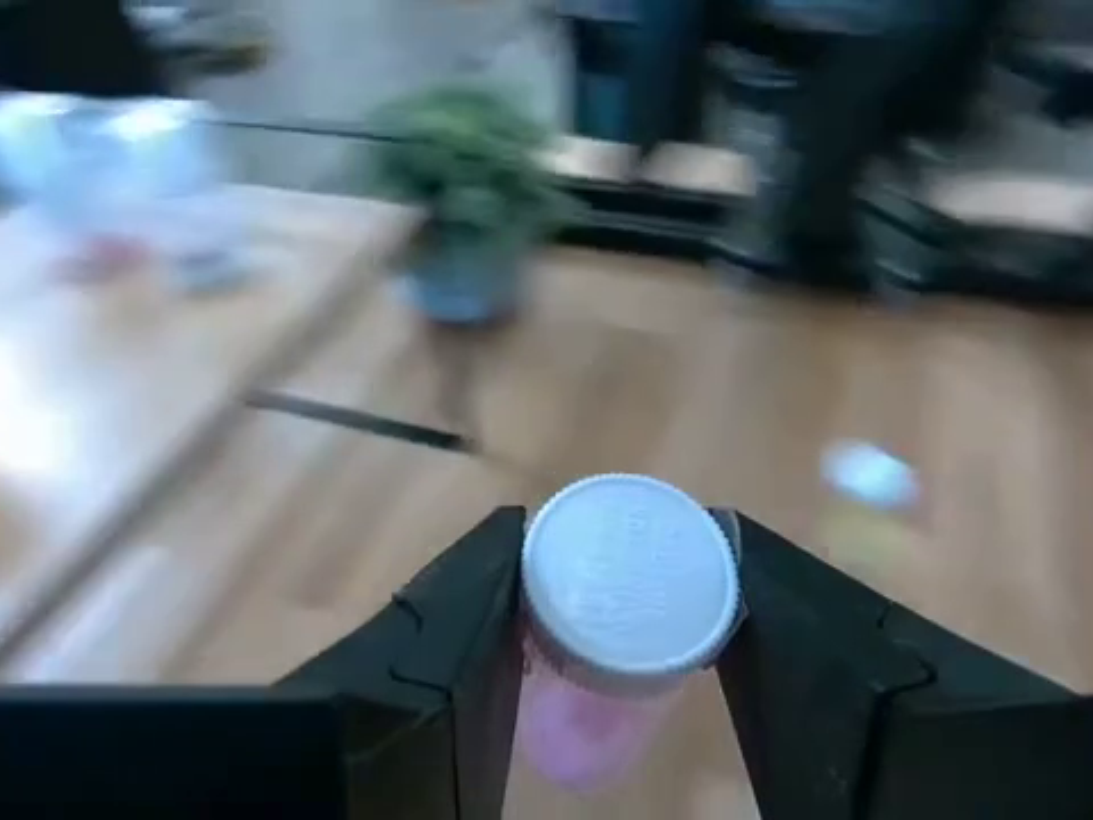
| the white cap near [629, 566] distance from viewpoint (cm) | 9.0 |
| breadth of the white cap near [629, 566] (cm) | 2.5 |
